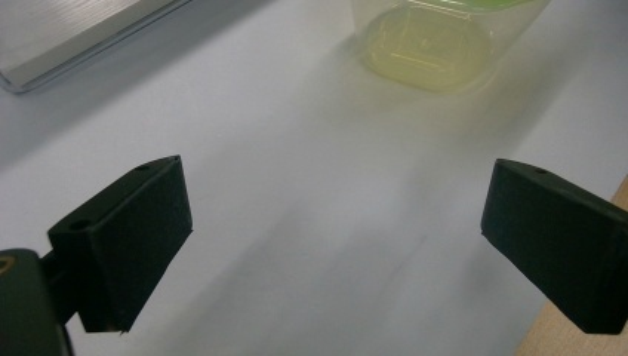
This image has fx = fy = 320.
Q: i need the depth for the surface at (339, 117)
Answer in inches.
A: 6
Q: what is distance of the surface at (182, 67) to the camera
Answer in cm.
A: 18
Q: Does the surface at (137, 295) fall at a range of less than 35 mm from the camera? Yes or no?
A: No.
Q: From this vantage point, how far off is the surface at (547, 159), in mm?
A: 143
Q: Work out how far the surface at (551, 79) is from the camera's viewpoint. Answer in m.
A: 0.17
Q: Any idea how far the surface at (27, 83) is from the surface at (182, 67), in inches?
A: 3
